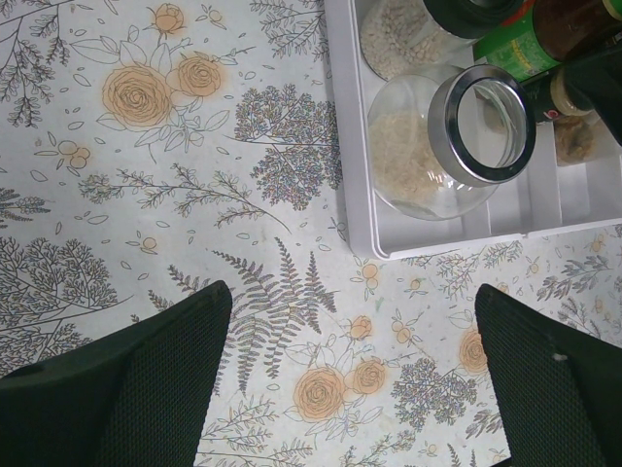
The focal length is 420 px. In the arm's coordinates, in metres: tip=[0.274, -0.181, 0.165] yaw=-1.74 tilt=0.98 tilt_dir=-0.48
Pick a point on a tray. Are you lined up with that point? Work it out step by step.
Tray: pixel (557, 199)
Where the gripper would land if it went straight down: (264, 271)
Offset right in the picture ≈ 0.246 m
Offset up in the picture ≈ 0.059 m
Picture right, in the arm's axes = (cos(yaw), sin(yaw)) = (cos(-1.74), sin(-1.74)) = (-0.168, -0.986)
Picture up, in the arm's axes = (-sin(yaw), cos(yaw)) = (0.986, -0.168)
Move = offset right × picture right + offset up × picture up = 0.246 × (-0.168, -0.986) + 0.059 × (0.986, -0.168) = (0.017, -0.252) m
New position = tip + move = (0.274, -0.181) + (0.017, -0.252) = (0.291, -0.433) m
Distance to move = √(0.017² + (-0.252)²) = 0.253 m
Lined up (within 0.02 m)? 0.253 ≥ 0.02, so no
